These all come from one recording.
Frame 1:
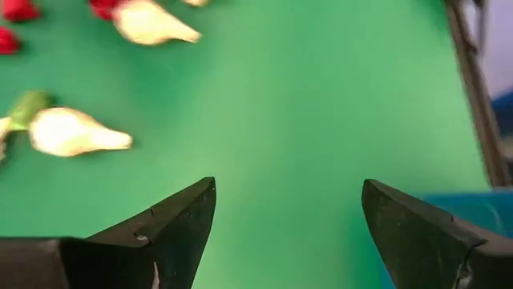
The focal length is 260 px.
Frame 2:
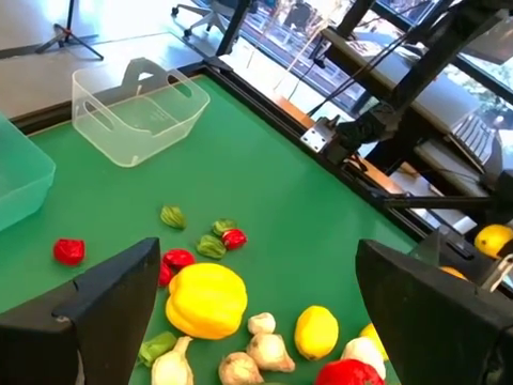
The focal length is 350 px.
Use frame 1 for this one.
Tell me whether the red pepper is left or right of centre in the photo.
Left

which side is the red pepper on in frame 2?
Left

